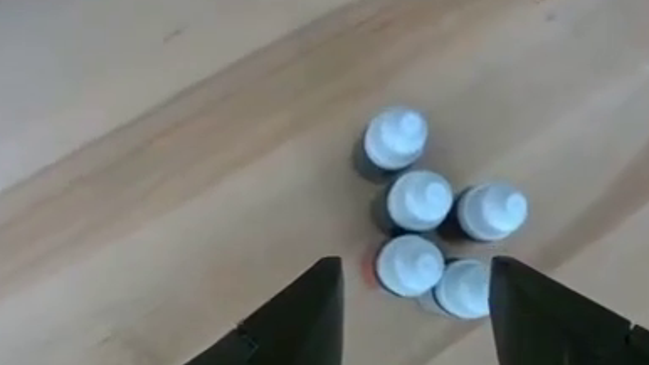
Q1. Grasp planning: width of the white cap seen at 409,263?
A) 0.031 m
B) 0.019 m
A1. B) 0.019 m

